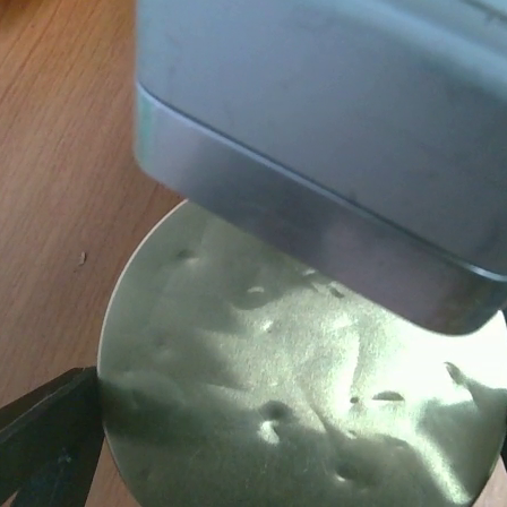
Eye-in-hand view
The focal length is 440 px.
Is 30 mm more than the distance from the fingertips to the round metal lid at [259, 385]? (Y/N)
Y.
